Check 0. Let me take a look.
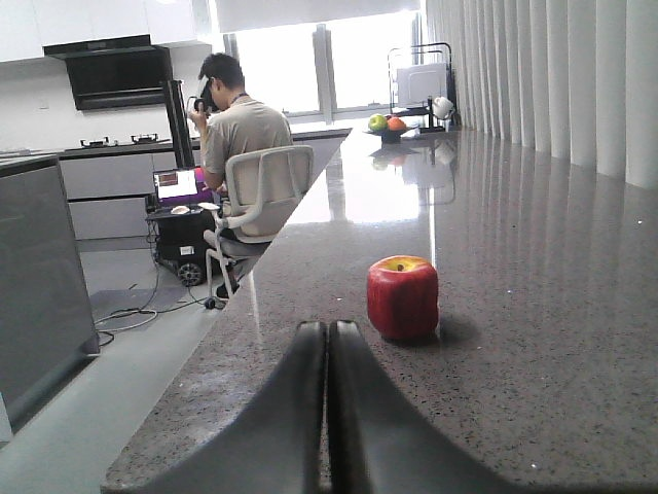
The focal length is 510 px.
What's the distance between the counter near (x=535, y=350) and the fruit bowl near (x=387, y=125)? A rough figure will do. roughly 1.98 m
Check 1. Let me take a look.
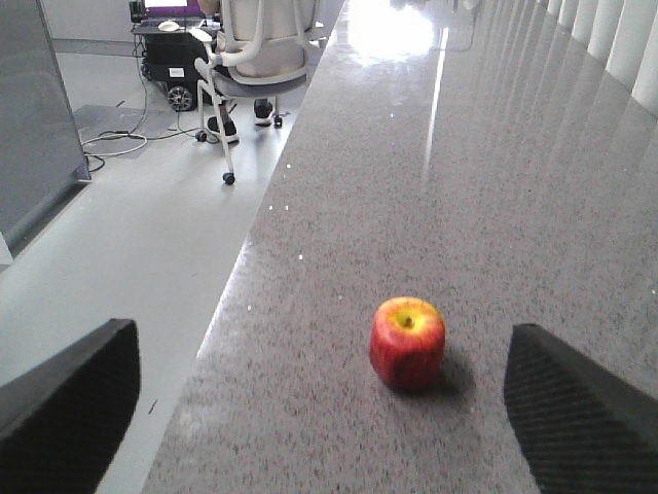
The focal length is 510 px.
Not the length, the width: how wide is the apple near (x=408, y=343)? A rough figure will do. Best guess: 0.06 m.
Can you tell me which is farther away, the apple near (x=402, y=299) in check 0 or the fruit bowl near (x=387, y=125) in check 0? That's the fruit bowl.
